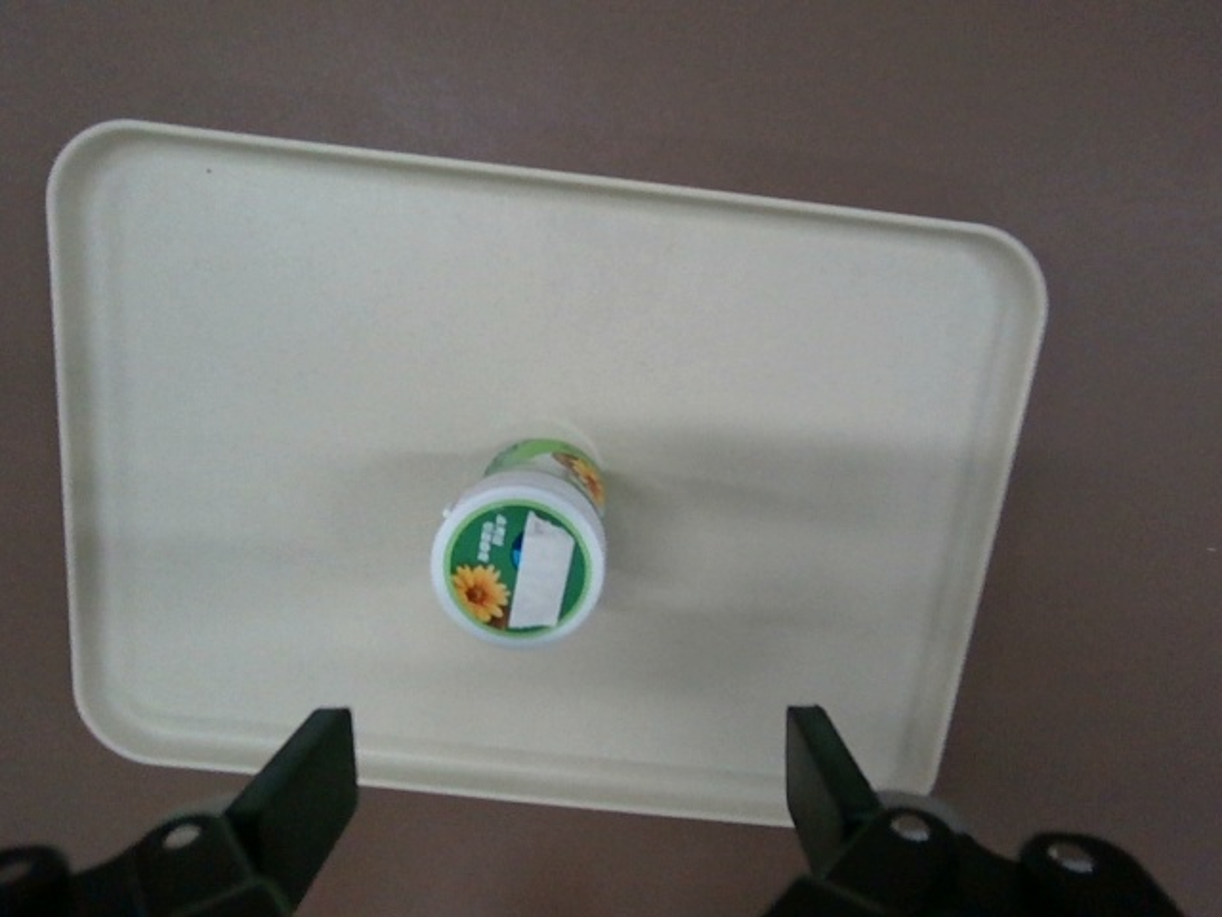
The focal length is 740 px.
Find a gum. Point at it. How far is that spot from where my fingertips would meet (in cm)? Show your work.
Where the fingertips would meet: pixel (573, 712), depth ≈ 15.5 cm
Gum: pixel (522, 566), depth ≈ 22.5 cm
Ahead = object depth − fingertip depth = 22.5 − 15.5 = 7.0 cm
Right of the fingertips ≈ -2.0 cm
Down from the fingertips ≈ -2.1 cm
Distance = √(ahead² + right² + down²) = √(7.0² + (-2.0)² + (-2.1)²) = 7.6 cm
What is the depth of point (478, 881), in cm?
34.9
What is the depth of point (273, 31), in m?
0.269
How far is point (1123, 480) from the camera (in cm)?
31.0
